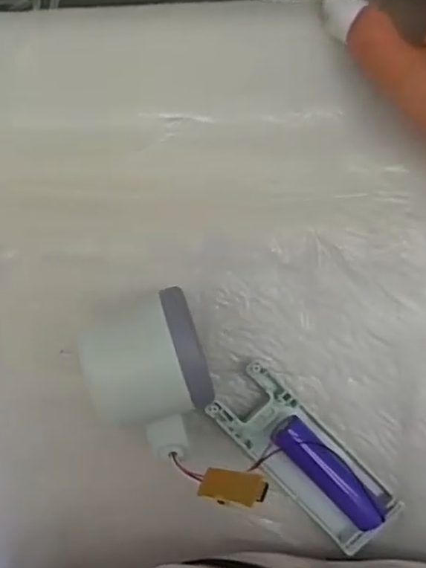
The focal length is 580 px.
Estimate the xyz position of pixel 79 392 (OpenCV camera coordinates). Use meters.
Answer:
(-0.073, 0.060, 0.305)

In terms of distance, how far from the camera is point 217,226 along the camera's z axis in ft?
1.003

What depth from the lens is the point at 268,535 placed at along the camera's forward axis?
0.308 metres

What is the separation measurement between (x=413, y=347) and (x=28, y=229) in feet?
0.689

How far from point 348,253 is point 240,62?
0.110 metres

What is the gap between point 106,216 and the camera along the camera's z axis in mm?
305

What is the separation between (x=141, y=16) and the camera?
0.304 metres

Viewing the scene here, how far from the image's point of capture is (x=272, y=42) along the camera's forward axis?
0.302 m

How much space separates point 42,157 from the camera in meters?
0.299

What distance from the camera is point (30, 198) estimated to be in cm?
29.9

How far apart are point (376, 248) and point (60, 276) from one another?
0.164 meters

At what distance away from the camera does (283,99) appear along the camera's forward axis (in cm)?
30.1

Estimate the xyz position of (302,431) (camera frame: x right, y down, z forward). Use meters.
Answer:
(0.044, 0.075, 0.294)

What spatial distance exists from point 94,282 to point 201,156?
0.282 ft

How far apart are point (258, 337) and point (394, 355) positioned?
0.228 ft

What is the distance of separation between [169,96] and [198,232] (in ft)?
0.232

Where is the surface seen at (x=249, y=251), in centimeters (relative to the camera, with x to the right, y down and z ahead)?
(1.8, -1.6, 30.7)

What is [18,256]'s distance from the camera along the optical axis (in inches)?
11.80
